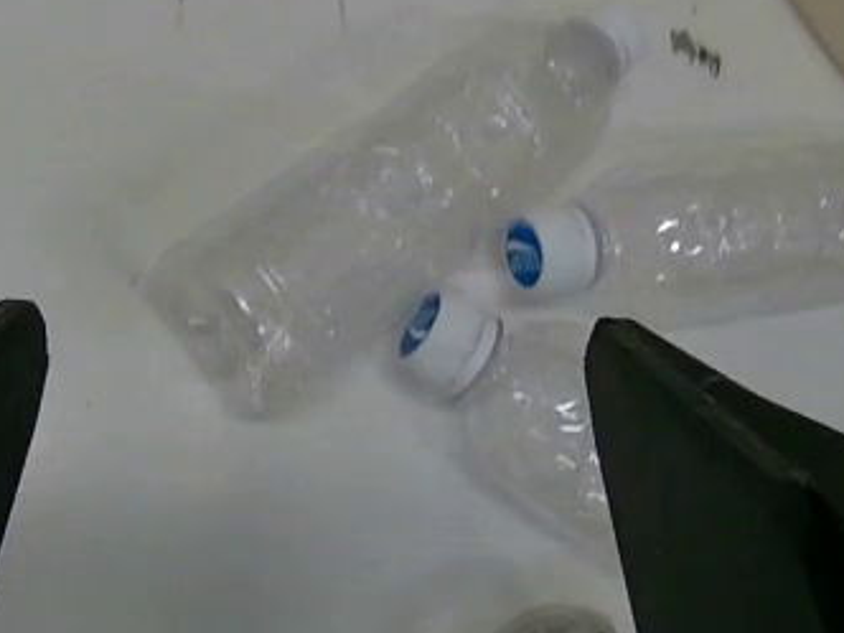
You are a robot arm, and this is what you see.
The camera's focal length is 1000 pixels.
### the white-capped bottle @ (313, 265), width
approximately 2.6 inches

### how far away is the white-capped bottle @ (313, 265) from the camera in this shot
approximately 14.1 inches

